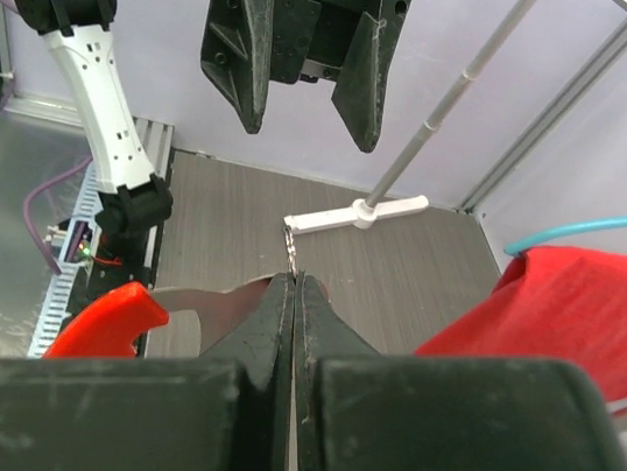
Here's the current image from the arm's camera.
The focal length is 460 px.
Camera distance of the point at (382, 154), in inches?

39.4 inches

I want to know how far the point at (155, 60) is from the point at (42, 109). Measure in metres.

0.223 metres

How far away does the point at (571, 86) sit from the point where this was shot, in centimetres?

89.6 centimetres

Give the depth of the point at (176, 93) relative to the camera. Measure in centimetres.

84.5 centimetres

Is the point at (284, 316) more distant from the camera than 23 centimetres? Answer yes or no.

no

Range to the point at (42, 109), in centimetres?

79.6 centimetres

